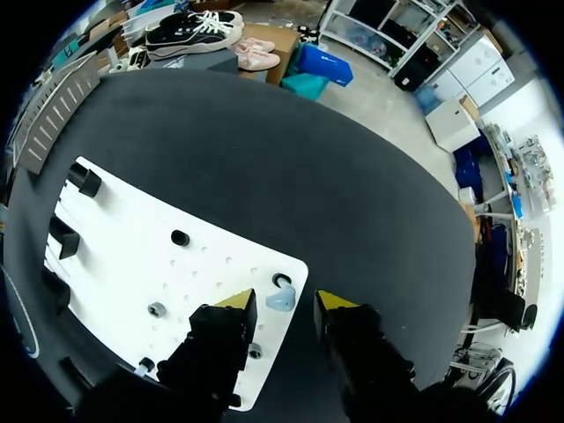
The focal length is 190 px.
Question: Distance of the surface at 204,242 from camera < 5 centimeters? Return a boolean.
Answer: false

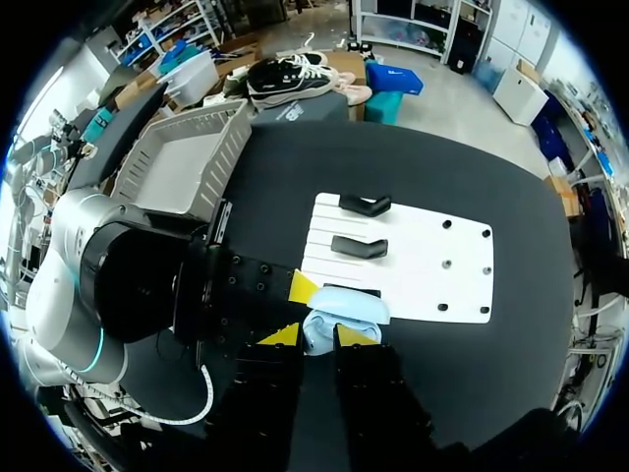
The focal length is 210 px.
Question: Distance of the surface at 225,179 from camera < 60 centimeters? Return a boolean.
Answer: true

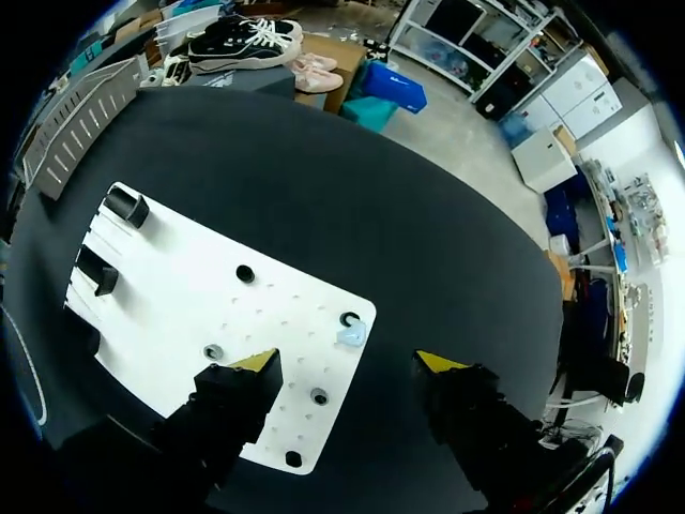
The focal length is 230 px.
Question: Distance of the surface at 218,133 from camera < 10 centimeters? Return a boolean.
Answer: false

